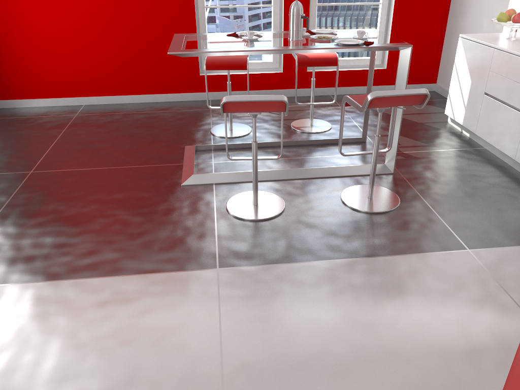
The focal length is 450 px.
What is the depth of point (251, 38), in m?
3.43
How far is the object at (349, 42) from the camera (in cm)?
323.5
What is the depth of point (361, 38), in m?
3.40
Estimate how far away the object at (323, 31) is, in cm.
368.5
